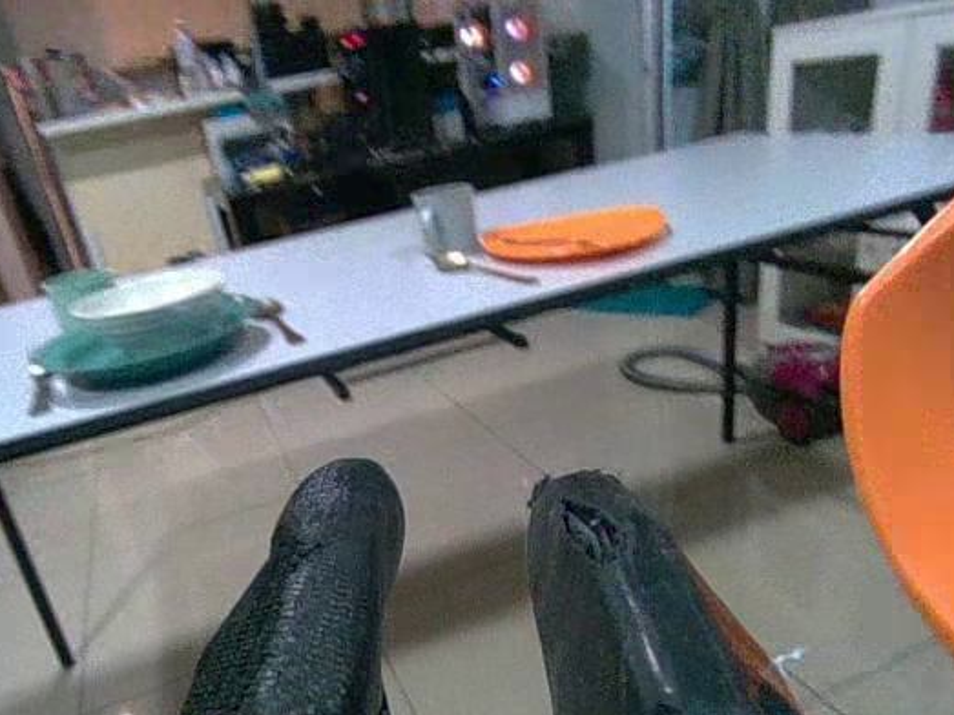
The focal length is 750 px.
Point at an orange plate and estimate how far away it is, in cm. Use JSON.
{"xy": [544, 245], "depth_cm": 89.8}
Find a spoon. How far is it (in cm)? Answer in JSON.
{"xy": [451, 259], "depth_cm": 88.9}
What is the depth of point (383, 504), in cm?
7.7
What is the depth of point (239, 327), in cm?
73.7
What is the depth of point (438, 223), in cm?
92.5
